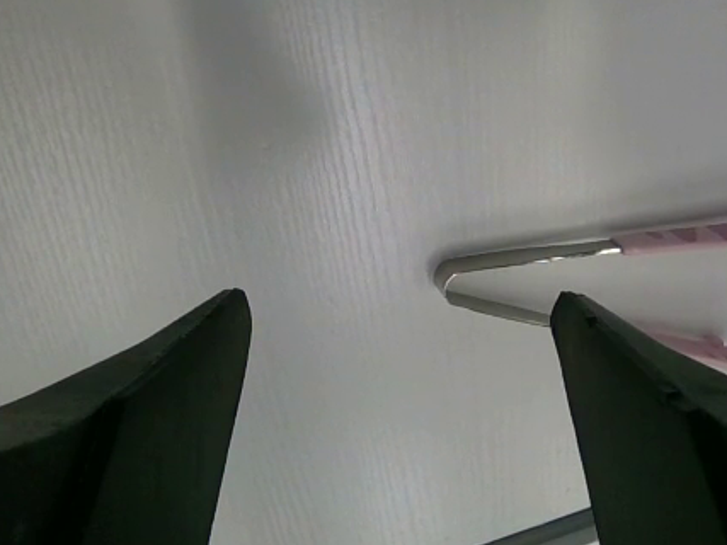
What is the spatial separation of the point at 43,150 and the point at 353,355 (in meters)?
0.143

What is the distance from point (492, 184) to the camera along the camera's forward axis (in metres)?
0.276

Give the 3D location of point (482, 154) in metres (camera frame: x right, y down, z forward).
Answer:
(0.049, -0.049, 0.270)

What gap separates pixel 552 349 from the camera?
0.318 m

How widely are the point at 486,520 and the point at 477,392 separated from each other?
0.263ft

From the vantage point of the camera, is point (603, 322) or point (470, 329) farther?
point (470, 329)

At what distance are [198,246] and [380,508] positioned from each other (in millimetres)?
160

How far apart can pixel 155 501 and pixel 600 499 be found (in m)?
0.075

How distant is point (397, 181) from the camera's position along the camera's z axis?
266mm

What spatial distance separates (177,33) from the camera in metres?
0.226

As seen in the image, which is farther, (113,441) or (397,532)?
(397,532)

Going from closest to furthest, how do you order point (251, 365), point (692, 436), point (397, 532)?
point (692, 436)
point (251, 365)
point (397, 532)

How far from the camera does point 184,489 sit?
111 mm

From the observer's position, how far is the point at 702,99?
0.284 metres

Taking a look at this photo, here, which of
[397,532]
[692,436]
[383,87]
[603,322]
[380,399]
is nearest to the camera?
[692,436]

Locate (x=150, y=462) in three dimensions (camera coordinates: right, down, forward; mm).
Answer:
(-30, 26, 97)

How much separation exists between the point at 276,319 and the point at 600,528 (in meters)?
0.178

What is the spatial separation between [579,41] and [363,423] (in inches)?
7.51

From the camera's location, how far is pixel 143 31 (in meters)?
0.223

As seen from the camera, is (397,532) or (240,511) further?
(397,532)

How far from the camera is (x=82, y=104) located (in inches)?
8.99

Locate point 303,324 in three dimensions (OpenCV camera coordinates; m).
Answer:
(-0.024, 0.021, 0.280)

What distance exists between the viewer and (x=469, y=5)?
0.245m
